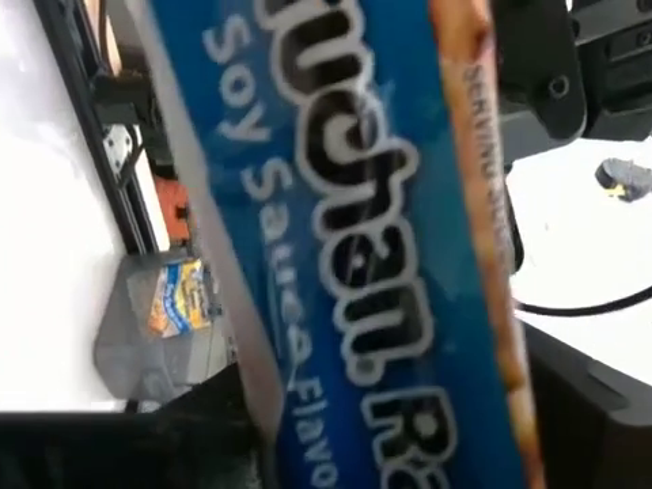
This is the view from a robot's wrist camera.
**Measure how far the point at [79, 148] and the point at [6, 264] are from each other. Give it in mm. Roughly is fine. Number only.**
181

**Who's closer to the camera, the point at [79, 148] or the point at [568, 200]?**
point at [79, 148]

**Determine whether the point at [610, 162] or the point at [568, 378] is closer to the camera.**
point at [568, 378]

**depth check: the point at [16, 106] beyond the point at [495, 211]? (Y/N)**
Y

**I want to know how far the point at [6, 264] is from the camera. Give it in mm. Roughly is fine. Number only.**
373

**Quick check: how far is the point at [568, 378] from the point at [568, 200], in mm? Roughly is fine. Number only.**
2748

